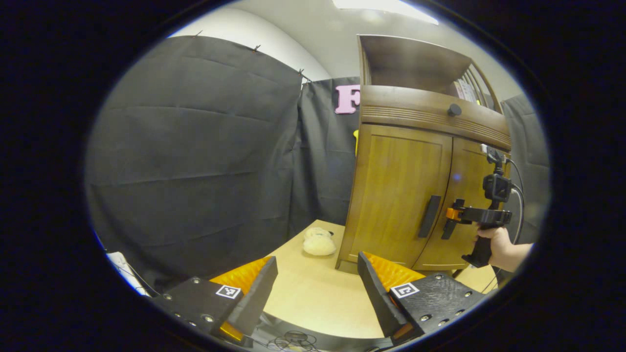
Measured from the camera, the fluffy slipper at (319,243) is 0.62 m away.
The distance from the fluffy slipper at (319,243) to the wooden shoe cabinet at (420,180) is 0.49 m.
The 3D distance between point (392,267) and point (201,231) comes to 0.94 m.
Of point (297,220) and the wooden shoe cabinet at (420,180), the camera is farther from point (297,220).
